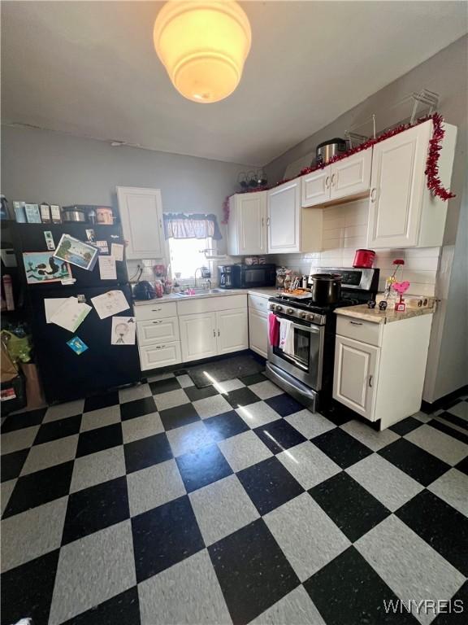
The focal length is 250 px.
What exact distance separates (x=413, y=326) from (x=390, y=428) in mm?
815

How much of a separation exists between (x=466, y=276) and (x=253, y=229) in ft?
7.40

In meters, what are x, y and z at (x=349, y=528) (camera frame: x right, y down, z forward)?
(0.58, 1.08, 1.23)

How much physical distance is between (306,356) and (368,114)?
2284 mm

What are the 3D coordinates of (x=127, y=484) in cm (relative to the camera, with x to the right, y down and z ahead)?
(-65, 106, 151)

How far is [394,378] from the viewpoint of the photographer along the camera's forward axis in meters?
1.87

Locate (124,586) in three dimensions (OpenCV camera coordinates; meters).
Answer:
(-0.46, 1.15, 1.04)

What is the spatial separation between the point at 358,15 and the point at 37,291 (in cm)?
300

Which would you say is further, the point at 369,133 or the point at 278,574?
the point at 369,133

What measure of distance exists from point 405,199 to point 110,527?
2735mm

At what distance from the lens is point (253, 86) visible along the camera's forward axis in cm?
201

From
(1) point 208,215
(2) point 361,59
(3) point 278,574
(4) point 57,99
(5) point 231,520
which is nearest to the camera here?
(3) point 278,574

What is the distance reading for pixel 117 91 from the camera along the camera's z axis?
2.02 metres

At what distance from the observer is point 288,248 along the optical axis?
9.58ft

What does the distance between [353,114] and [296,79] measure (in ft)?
2.57

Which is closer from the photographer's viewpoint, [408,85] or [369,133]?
[408,85]

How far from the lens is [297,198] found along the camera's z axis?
270 centimetres

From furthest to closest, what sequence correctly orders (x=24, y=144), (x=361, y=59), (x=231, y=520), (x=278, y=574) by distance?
1. (x=24, y=144)
2. (x=361, y=59)
3. (x=231, y=520)
4. (x=278, y=574)

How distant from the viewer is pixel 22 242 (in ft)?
6.75

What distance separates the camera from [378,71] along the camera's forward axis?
191cm

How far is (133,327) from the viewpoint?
2584 mm

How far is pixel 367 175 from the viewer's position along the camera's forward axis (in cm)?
200

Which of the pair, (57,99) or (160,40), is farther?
(57,99)
